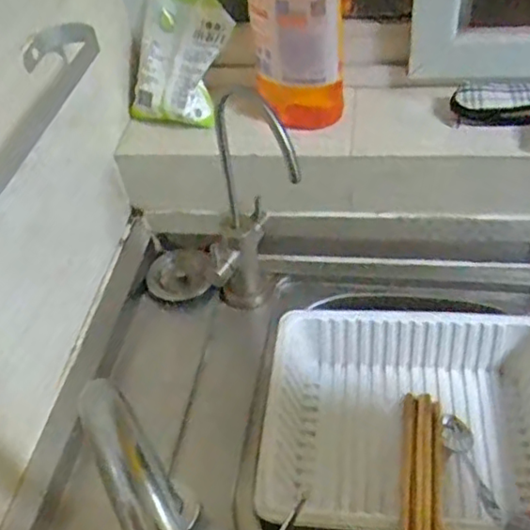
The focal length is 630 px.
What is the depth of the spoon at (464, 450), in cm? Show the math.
Opposite edges: (448, 413), (494, 522)
Physical size parallel to the image plane: about 11.7 cm
Size in the image = sqrt((494 - 448)^2 + (522 - 413)^2) = 118 px
Distance = focal length * physical size / size in the image = 630 * 11.7 / 118 = 62.5 cm
